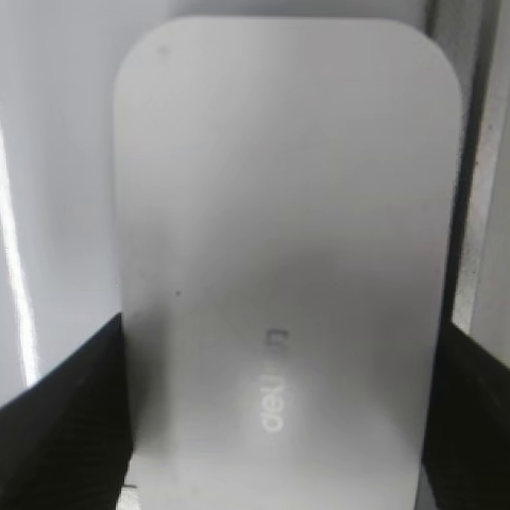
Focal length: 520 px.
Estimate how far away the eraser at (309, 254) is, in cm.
9.6
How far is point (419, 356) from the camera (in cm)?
10.0
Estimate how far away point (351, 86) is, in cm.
8.9
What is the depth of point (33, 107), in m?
0.132
